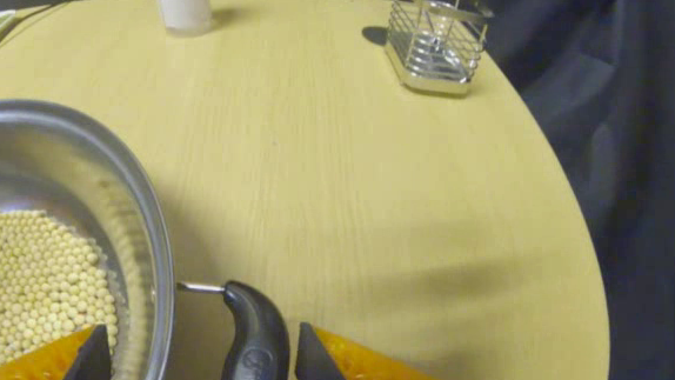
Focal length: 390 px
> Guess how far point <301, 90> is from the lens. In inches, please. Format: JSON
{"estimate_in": 12.8}
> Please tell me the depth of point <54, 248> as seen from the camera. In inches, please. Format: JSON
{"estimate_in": 6.5}
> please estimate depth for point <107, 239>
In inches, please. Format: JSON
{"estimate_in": 6.5}
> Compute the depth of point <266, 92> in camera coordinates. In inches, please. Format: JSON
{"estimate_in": 12.4}
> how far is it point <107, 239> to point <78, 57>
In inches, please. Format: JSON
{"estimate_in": 11.6}
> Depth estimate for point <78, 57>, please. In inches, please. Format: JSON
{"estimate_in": 12.4}
